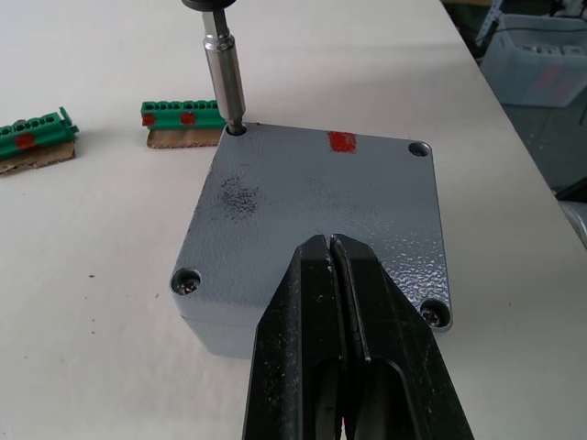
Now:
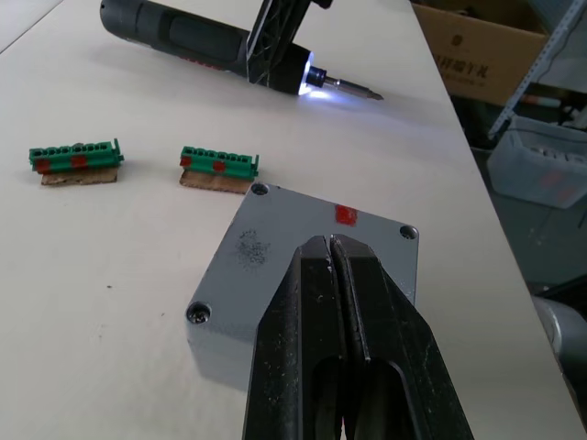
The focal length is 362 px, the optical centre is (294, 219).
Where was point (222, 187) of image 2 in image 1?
[197, 142]
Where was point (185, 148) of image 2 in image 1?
[145, 105]
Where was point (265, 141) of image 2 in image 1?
hidden
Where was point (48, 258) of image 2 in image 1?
[15, 257]
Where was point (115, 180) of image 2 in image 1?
[73, 155]
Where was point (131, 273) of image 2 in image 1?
[113, 256]
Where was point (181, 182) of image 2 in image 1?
[149, 145]
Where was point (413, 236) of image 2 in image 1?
[425, 153]
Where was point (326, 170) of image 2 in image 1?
[311, 101]
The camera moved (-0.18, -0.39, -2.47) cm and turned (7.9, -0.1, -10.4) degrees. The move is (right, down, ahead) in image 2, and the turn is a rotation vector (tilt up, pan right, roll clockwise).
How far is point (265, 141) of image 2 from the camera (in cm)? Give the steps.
In image 1: hidden, so can't triangulate
Estimated depth ~ 26.3 cm
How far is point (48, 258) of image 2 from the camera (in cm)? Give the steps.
In image 1: (15, 257)
Lens distortion: small
With the camera's turn undone = (15, 257) rotated by (-7.9, 0.1, 10.4) degrees = (5, 256)
Parallax in x = 5 - 48 = -43 px
Pixels from centre = 5 - 294 = -289 px
Depth = (focal length * move right - pixels from centre * move ahead) / parallax = (362 * (-0.18) - (-289) * (-2.47)) / (-43) = (-65.16 - 713.83) / (-43) = -778.99 / (-43) = 18.1 cm
